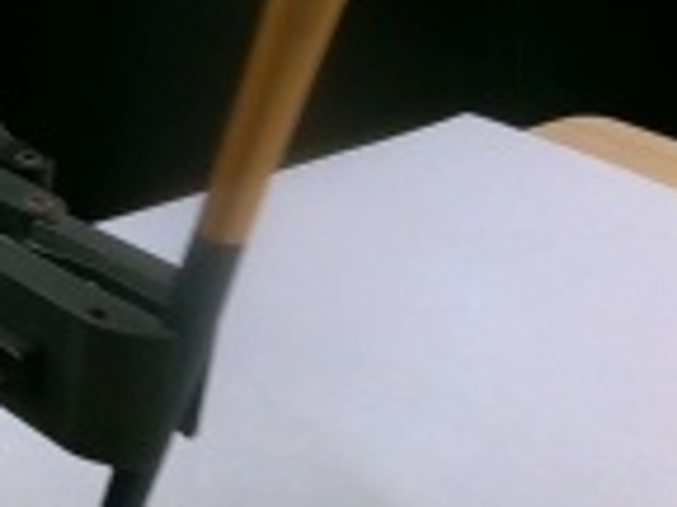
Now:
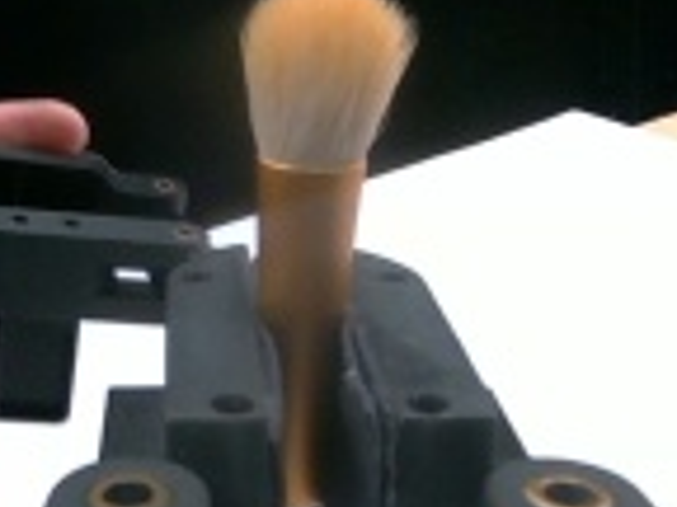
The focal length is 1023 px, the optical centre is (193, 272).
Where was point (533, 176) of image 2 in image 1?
[433, 170]
